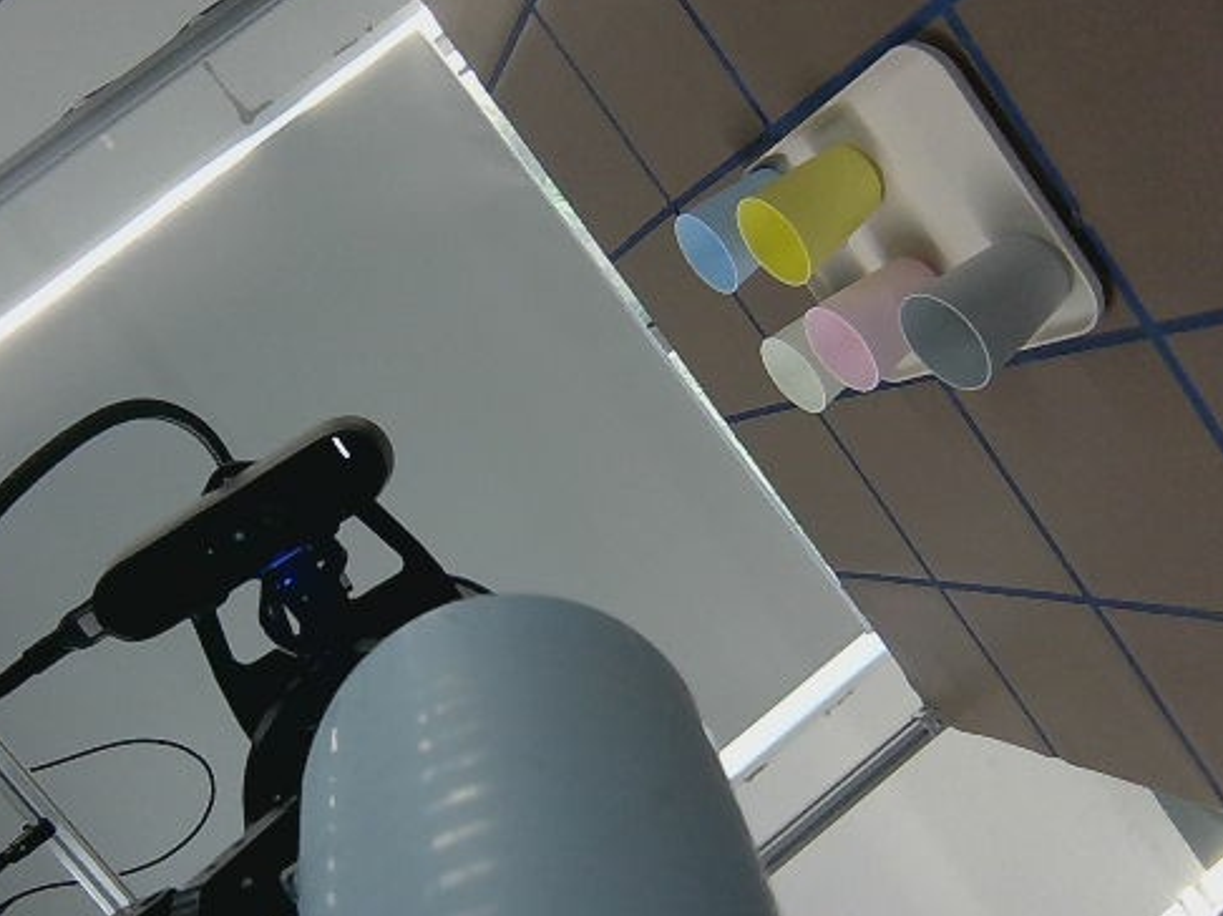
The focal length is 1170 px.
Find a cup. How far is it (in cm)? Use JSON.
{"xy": [806, 215], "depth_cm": 83.1}
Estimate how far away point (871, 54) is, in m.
0.770
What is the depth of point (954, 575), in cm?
117.3
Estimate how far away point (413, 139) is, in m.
2.543
